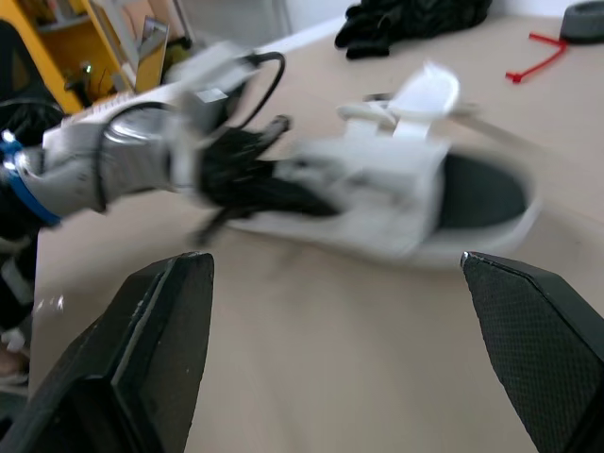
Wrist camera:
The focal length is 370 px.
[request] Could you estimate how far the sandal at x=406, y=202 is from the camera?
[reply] It's 0.240m away.
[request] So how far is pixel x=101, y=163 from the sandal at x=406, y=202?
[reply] I get 0.228m.
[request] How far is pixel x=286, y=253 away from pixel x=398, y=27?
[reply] roughly 0.539m
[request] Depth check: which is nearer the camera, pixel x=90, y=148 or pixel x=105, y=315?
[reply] I'd say pixel x=105, y=315.
